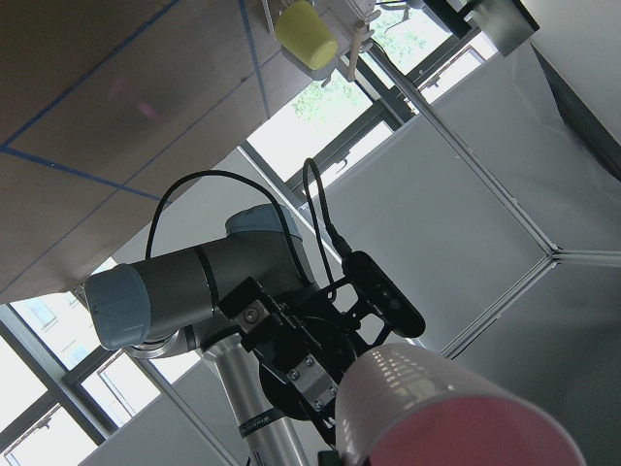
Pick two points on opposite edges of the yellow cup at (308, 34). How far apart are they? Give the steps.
Physical size ~ 6.7 cm
Edges: (291, 52), (323, 20)
Size in pixels = sqrt((323 - 291)**2 + (52 - 20)**2) = 45 px
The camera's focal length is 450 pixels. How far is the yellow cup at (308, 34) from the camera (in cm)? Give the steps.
Distance = focal length * physical size / size in pixels = 450 * 6.7 / 45 = 67.0 cm
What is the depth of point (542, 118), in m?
2.842
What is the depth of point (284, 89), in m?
1.279
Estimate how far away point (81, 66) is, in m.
0.570
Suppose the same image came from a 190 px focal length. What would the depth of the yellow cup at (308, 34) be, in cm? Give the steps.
Distance = focal length * physical size / size in pixels = 190 * 6.7 / 45 = 28.3 cm
